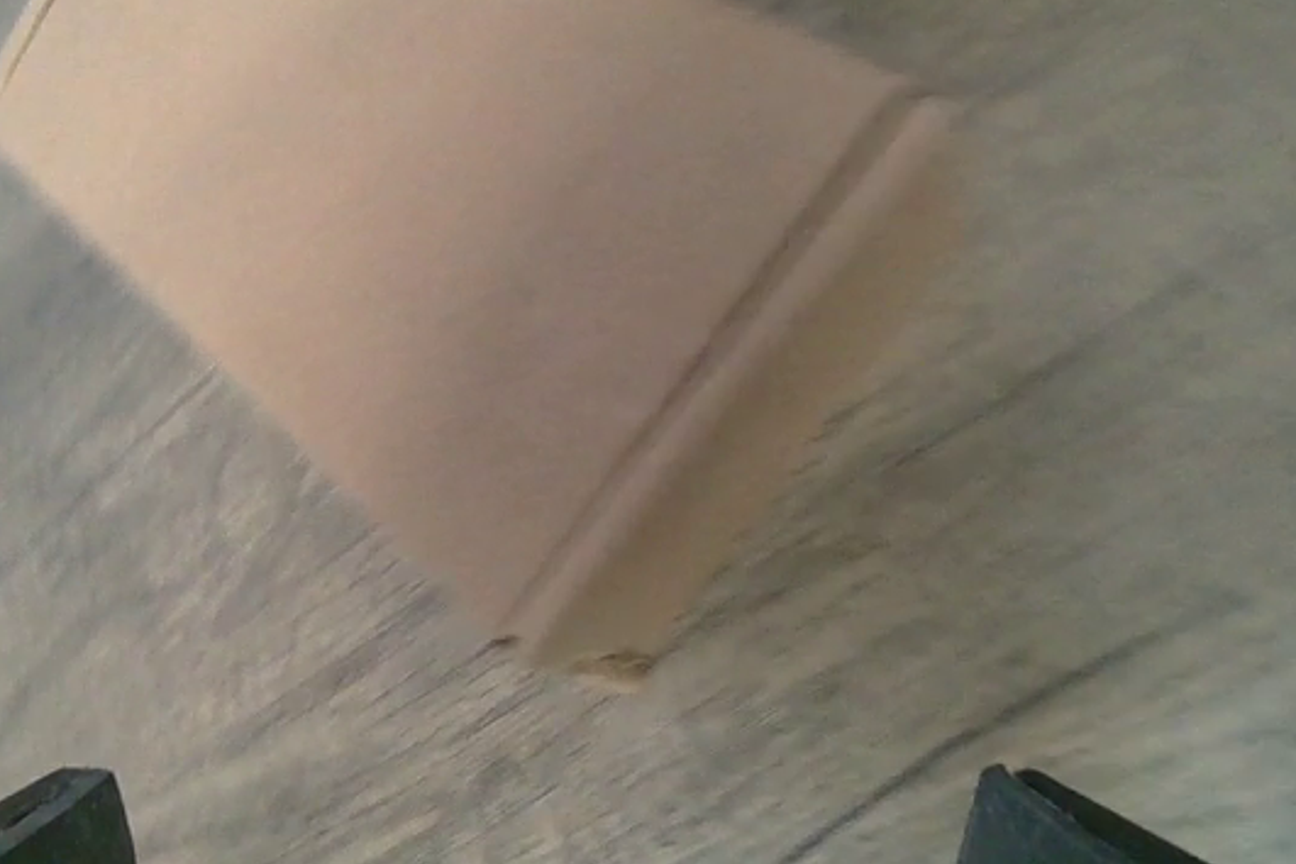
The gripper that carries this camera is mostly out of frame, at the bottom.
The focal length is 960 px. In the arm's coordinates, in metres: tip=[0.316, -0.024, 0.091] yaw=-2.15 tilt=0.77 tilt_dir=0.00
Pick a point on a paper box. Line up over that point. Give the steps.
Paper box: pixel (462, 264)
Spot straight below the gripper: (760, 759)
Gap right in the image ≈ -0.027 m
Gap up in the image ≈ 0.074 m
Image right, in the arm's axes = (cos(yaw), sin(yaw)) = (cos(-2.15), sin(-2.15)) = (-0.547, -0.837)
Image up, in the arm's axes = (-sin(yaw), cos(yaw)) = (0.837, -0.547)
Move = gap right × image right + gap up × image up = -0.027 × (-0.547, -0.837) + 0.074 × (0.837, -0.547) = (0.077, -0.018) m
Target = tip + move = (0.316, -0.024) + (0.077, -0.018) = (0.393, -0.042) m
Length of the move = √(0.077² + (-0.018)²) = 0.079 m
Lined up already (within 0.02 m)? 0.079 ≥ 0.02, so no
